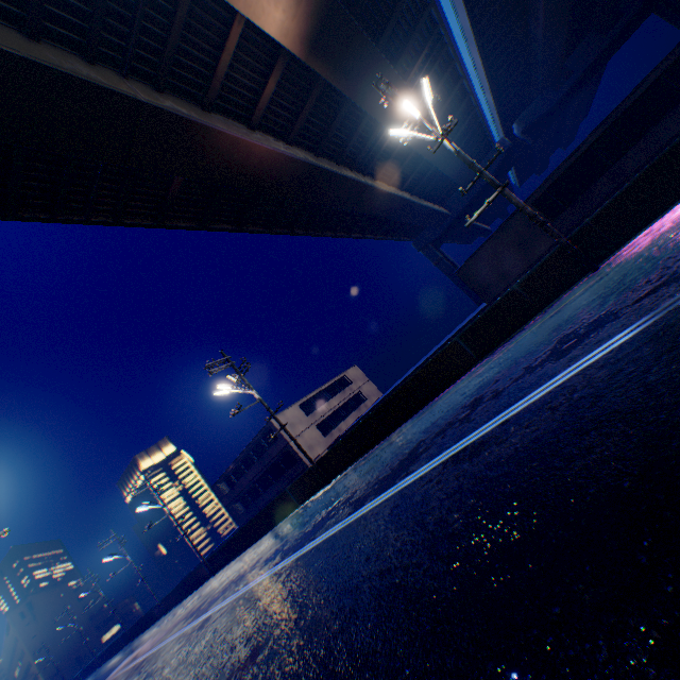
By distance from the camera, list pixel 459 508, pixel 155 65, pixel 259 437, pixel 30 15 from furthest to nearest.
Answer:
pixel 259 437, pixel 155 65, pixel 30 15, pixel 459 508

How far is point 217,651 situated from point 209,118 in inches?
634

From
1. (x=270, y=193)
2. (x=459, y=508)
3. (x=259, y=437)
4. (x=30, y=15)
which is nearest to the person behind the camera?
(x=459, y=508)

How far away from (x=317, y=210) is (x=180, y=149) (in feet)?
44.3

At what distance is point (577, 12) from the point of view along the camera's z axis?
31.9m

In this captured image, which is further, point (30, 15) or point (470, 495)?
point (30, 15)

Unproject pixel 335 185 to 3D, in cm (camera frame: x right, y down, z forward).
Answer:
(-29, -930, 2045)

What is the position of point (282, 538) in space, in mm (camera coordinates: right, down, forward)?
(-2529, 8656, 14852)

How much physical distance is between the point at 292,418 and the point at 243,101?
95.4 ft

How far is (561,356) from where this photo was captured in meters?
6.31

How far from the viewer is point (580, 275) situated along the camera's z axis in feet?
36.7

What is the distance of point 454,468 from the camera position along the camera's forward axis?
574 centimetres

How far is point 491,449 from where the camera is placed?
5.16m

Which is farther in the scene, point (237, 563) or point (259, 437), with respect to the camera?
point (259, 437)

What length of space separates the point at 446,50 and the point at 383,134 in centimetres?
610

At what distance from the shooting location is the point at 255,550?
18797mm

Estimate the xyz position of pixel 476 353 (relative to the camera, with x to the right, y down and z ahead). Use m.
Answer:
(5.37, 0.52, 13.38)

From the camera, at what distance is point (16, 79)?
309 inches

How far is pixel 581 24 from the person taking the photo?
34406 millimetres

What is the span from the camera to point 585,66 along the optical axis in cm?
3538

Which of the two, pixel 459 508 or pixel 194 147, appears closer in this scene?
pixel 459 508

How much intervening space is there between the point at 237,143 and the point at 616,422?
48.5 ft

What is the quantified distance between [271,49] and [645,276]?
14.6 m
